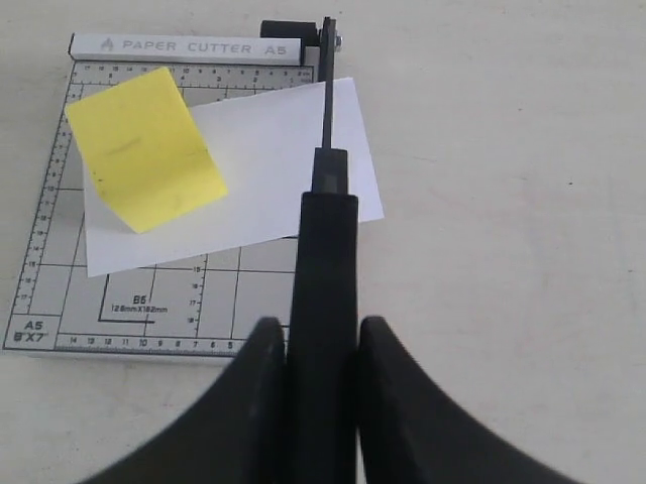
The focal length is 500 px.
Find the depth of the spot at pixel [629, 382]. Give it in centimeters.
31.2
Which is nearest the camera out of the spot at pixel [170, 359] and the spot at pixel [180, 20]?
spot at pixel [170, 359]
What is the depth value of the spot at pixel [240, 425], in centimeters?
7.3
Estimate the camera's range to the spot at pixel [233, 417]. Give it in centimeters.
7.5
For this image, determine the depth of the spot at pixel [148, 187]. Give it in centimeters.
27.4
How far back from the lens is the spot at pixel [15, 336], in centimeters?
29.4
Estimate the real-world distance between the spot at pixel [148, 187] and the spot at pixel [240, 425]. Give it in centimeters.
22.3
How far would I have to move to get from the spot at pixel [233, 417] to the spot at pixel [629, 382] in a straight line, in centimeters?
32.1
